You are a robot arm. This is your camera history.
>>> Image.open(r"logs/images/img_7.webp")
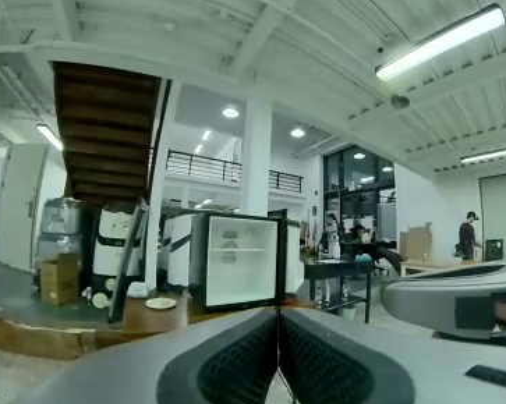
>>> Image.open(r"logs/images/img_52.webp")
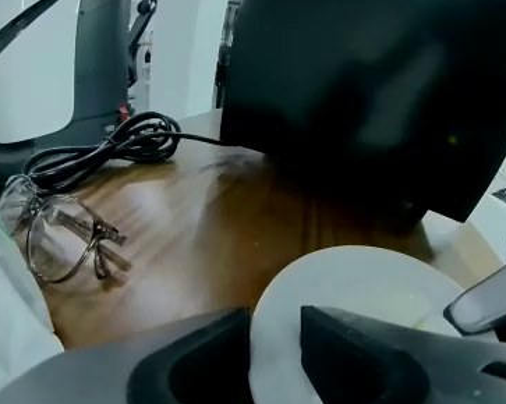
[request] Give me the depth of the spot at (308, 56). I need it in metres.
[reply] 0.25
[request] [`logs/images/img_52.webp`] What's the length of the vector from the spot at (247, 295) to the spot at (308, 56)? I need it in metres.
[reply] 0.30
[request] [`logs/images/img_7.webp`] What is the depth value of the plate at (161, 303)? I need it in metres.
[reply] 1.29
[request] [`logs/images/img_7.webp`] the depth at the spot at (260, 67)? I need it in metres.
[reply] 2.80
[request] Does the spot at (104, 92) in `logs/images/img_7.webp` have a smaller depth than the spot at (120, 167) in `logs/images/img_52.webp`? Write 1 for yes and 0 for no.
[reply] 0
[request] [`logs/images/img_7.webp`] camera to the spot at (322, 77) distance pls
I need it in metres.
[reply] 2.84
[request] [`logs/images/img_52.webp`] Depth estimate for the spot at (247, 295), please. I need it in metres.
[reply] 0.19
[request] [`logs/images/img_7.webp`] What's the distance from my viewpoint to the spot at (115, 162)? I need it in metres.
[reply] 3.72
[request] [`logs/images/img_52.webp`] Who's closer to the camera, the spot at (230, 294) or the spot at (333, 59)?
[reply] spot at (230, 294)
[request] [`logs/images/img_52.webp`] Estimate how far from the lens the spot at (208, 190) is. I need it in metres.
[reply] 0.31
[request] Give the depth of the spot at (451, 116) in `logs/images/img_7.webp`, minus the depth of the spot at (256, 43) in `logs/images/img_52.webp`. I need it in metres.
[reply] 2.73
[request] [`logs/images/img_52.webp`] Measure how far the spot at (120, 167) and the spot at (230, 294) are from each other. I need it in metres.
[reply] 0.28
